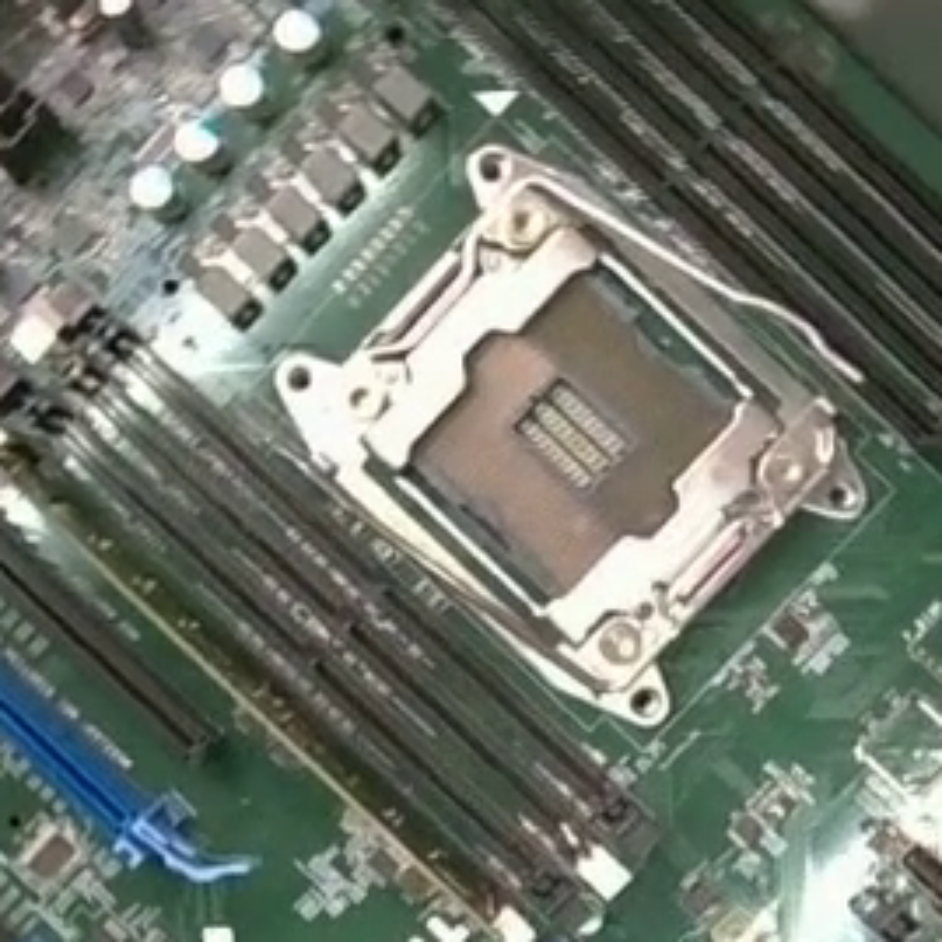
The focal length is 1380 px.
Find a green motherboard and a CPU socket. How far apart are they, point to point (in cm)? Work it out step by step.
Green motherboard: at (898, 779), depth: about 27.6 cm
CPU socket: at (562, 421), depth: about 27.4 cm
Difference across the image: about 9.8 cm
Depth difference = 27.6 - 27.4 = 0.2 cm
Straight-line distance = sqrt(difference across the image^2 + depth difference^2) = sqrt(9.8^2 + 0.2^2) = 9.8 cm
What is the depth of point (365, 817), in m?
0.282
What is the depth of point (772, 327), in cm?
27.2
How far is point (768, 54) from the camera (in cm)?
26.5
